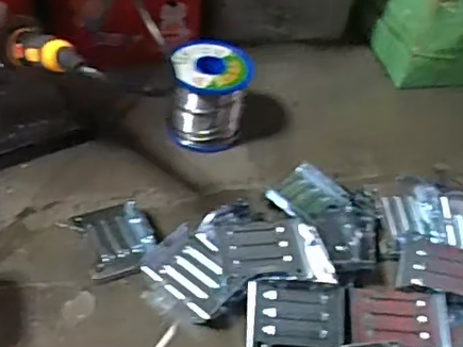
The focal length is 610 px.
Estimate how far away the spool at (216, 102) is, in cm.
50.4
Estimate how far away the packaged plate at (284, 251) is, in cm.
40.9
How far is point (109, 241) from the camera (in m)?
0.428
